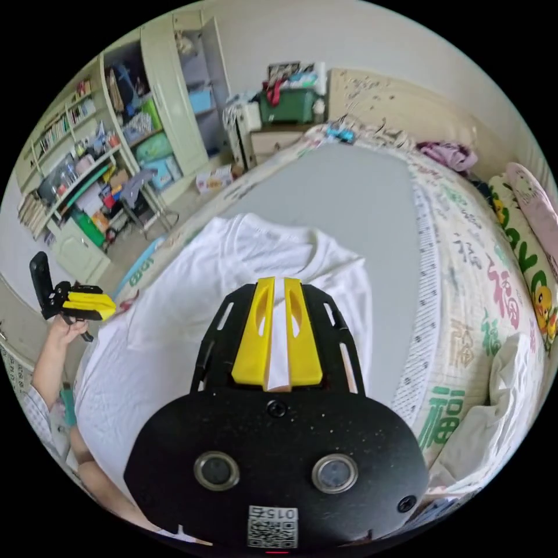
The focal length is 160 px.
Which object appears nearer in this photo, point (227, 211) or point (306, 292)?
point (306, 292)

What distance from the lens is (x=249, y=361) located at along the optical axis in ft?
0.210

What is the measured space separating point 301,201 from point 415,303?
32.8 cm

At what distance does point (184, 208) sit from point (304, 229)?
1619 millimetres

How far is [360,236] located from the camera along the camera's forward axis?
289 millimetres

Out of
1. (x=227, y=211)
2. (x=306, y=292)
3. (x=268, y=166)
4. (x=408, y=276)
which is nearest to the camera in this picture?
(x=306, y=292)

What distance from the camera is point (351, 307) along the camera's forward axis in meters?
0.210

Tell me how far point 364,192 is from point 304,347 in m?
0.476

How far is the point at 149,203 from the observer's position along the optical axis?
124.9 centimetres

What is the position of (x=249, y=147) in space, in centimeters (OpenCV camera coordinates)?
(-28.5, -128.5, 123.0)

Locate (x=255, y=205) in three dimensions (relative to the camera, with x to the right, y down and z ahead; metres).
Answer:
(-0.059, -0.193, 0.381)

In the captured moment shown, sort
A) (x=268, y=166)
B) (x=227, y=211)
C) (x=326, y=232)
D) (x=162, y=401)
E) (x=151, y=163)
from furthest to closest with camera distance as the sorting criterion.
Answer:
(x=151, y=163) > (x=268, y=166) > (x=227, y=211) > (x=326, y=232) > (x=162, y=401)

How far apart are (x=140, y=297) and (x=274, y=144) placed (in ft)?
4.649

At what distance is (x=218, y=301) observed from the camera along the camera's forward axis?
0.820 ft

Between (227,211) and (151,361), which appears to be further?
(227,211)

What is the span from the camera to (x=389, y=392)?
0.151 metres

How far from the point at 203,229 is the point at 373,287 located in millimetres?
373

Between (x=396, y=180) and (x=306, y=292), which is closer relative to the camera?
(x=306, y=292)

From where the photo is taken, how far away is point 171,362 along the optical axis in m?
0.201

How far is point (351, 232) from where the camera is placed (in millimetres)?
296

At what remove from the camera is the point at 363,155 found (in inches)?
22.39

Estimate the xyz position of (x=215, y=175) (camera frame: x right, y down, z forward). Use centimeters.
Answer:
(-63.2, -105.9, 135.3)

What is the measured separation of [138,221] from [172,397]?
1.826m
